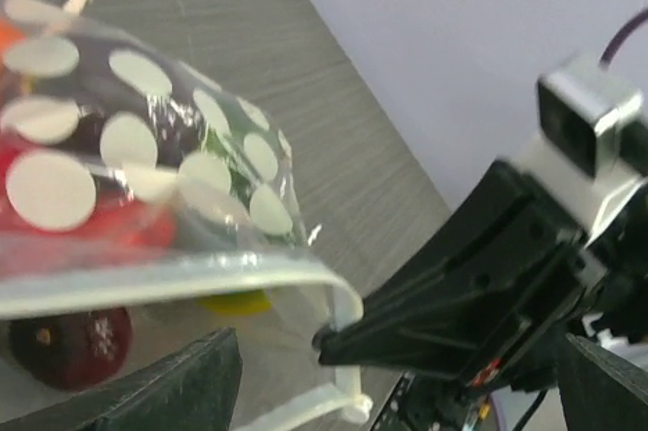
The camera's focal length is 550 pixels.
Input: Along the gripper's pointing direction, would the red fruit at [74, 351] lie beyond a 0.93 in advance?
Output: yep
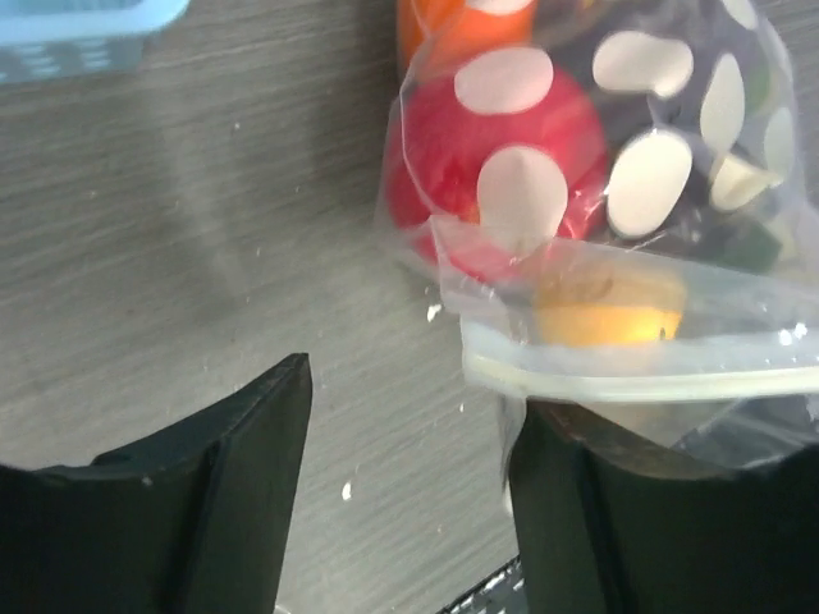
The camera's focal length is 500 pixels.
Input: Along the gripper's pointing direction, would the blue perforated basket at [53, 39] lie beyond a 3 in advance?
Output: nope
